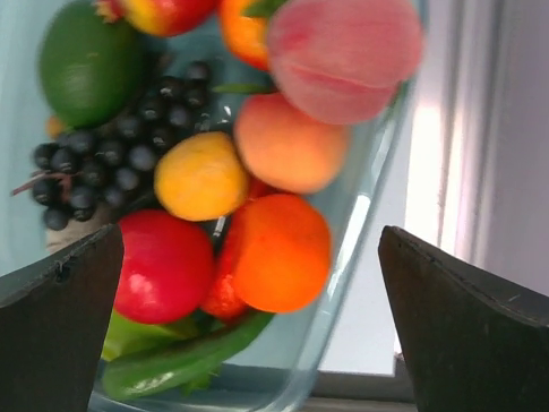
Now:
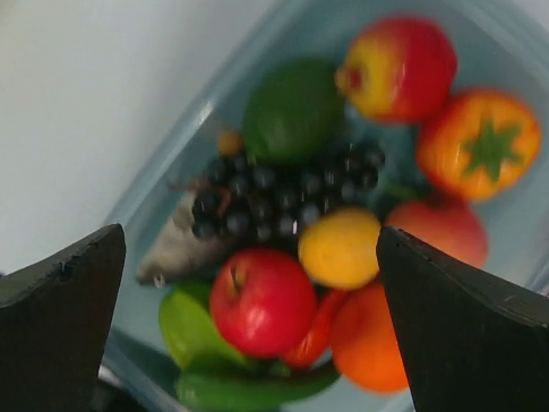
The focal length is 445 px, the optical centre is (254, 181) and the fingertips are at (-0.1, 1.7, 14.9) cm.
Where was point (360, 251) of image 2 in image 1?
[209, 173]
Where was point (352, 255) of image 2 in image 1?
[200, 178]
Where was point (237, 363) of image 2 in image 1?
[167, 338]
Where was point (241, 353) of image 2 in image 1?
[159, 325]
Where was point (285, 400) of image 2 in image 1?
[229, 355]
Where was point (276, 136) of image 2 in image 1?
[80, 96]
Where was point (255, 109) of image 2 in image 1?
[49, 81]
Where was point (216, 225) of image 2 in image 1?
[69, 210]
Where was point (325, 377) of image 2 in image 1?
[255, 315]
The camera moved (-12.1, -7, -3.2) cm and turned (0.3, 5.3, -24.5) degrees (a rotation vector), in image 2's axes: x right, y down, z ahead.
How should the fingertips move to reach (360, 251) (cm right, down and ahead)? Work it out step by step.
Same point in image 1: (209, 173)
Lens distortion: small
Corrected for the turn = (209, 173) rotated by (-0.3, -5.3, 24.5) degrees = (175, 148)
Shift in x = 175 - 360 = -185 px
Pixels from centre = 175 - 254 = -79 px
Depth = (focal length * move right - pixels from centre * move ahead) / shift = (445 * (-12.1) - (-79) * (-3.2)) / (-185) = (-5384.5 - 252.8) / (-185) = -5637.3 / (-185) = 30.5 cm
Right of the camera = (x - centre x) * depth / focal length = (360 - 254) * 30.5 / 445 = 7.3 cm
Down from the camera = (y - centre y) * depth / focal length = (251 - 181) * 30.5 / 445 = 4.8 cm
From the fingertips = (right, down, depth) - fingertips = (7.3, 4.8, 30.5) - (-0.1, 1.7, 14.9) = (7.4, 3.1, 15.6) cm
If I closed now, would that point be between the fingertips? no
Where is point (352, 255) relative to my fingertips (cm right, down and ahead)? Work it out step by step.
Same point in image 1: (200, 178)
Lens distortion: small
Corrected for the turn = (200, 178) rotated by (-0.3, -5.3, 24.5) degrees = (165, 149)
Shift in x = 165 - 352 = -187 px
Pixels from centre = 165 - 254 = -89 px
Depth = (focal length * move right - pixels from centre * move ahead) / shift = (445 * (-12.1) - (-89) * (-3.2)) / (-187) = (-5384.5 - 284.8) / (-187) = -5669.3 / (-187) = 30.3 cm
Right of the camera = (x - centre x) * depth / focal length = (352 - 254) * 30.3 / 445 = 6.7 cm
Down from the camera = (y - centre y) * depth / focal length = (255 - 181) * 30.3 / 445 = 5.0 cm
From the fingertips = (right, down, depth) - fingertips = (6.7, 5.0, 30.3) - (-0.1, 1.7, 14.9) = (6.8, 3.3, 15.4) cm
If I closed now, would that point be between the fingertips? no
